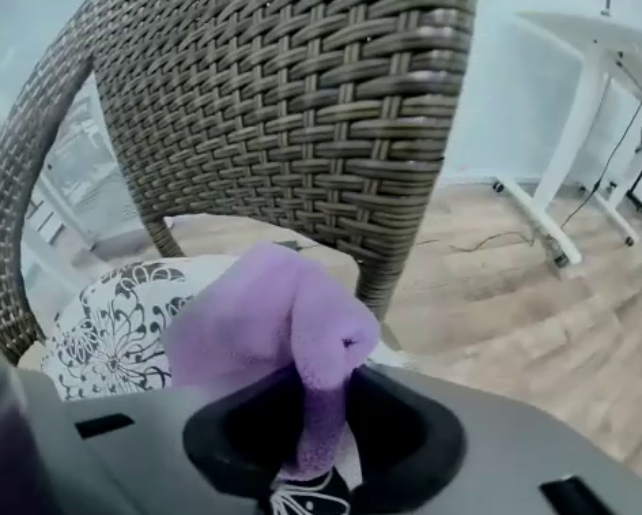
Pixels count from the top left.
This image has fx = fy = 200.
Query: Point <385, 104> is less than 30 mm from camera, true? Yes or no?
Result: no
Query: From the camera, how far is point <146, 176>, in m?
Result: 0.142 m
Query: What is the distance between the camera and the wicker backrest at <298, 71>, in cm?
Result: 6.6 cm
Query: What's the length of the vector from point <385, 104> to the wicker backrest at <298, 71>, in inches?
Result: 1.5 in
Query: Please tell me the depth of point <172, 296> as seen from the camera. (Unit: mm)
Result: 158 mm
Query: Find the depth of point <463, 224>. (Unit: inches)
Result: 27.9 in
